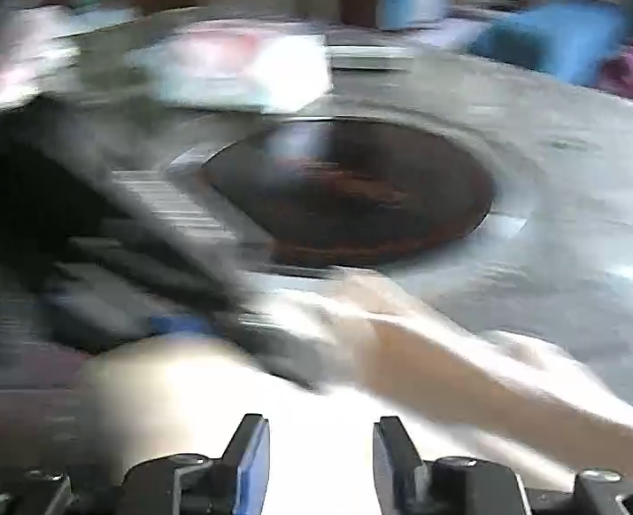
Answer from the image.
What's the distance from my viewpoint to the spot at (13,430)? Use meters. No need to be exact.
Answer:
Roughly 0.26 m.
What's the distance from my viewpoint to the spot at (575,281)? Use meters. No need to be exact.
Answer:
Roughly 0.36 m.
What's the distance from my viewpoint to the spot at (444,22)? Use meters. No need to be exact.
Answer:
Roughly 3.67 m.
